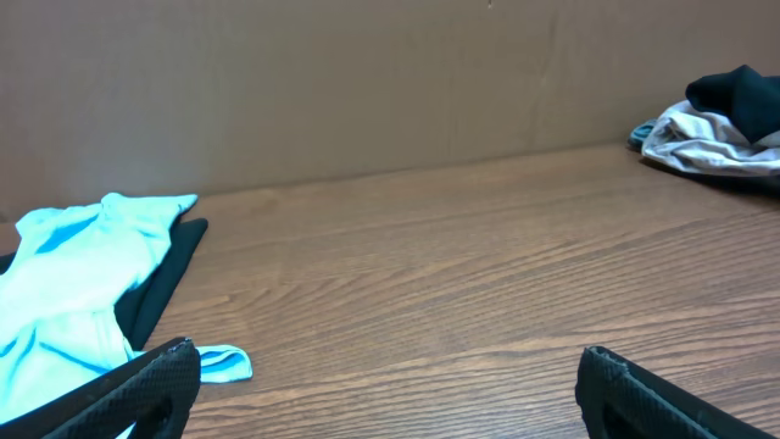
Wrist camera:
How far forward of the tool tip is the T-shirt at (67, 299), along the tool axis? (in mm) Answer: 222 mm
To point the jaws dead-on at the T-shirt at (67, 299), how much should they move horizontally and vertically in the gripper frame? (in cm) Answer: Left: 29.9 cm, down: 15.3 cm
